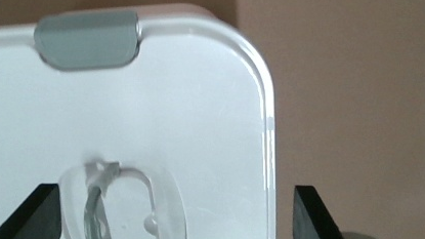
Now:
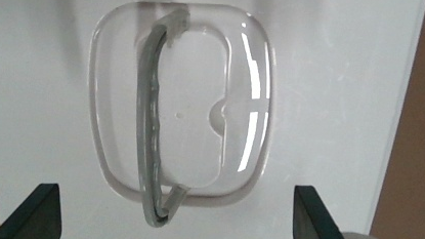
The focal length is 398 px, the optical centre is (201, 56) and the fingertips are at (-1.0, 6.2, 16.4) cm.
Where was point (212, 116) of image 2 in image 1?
[146, 224]
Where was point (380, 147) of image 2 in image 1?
[263, 233]
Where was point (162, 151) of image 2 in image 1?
out of view
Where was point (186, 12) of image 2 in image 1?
[116, 166]
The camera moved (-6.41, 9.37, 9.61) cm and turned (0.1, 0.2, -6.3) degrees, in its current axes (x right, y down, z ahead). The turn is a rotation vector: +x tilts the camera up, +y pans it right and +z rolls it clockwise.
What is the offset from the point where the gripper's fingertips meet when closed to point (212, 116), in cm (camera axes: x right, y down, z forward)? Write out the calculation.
Match in image 1: (146, 224)
Lens distortion: small
With the camera's turn undone = (146, 224) rotated by (-0.1, -0.2, 6.3) degrees = (126, 218)
Parallax in y = 218 − 116 = 102 px
Pixels from centre = 218 − 56 = 162 px
Depth = (focal length × move down − pixels from centre × move ahead) / parallax = (398 × 9.37 − 162 × 9.61) / 102 = (3729.26 − 1556.82) / 102 = 2172.44 / 102 = 21.3 cm
Right of the camera = (x − centre x) × depth / focal length = (212 − 201) × 21.3 / 398 = 0.6 cm
Down from the camera = (y − centre y) × depth / focal length = (116 − 56) × 21.3 / 398 = 3.2 cm
Offset = (right, down, depth) − fingertips = (0.6, 3.2, 21.3) − (-1.0, 6.2, 16.4) = (1.6, -3.0, 4.9) cm
Would the fingertips close on that exact spot? no
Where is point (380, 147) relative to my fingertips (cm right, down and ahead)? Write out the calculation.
Match in image 1: (263, 233)
Lens distortion: small
With the camera's turn undone = (263, 233) rotated by (-0.1, -0.2, 6.3) degrees = (242, 239)
Parallax in x = 242 − 380 = -138 px
Pixels from centre = 242 − 201 = 41 px
Depth = (focal length × move right − pixels from centre × move ahead) / parallax = (398 × (-6.41) − 41 × 9.61) / (-138) = (-2551.18 − 394.01) / (-138) = -2945.19 / (-138) = 21.3 cm
Right of the camera = (x − centre x) × depth / focal length = (380 − 201) × 21.3 / 398 = 9.6 cm
Down from the camera = (y − centre y) × depth / focal length = (147 − 56) × 21.3 / 398 = 4.9 cm
Offset = (right, down, depth) − fingertips = (9.6, 4.9, 21.3) − (-1.0, 6.2, 16.4) = (10.6, -1.3, 4.9) cm
Would the fingertips close on that exact spot? no
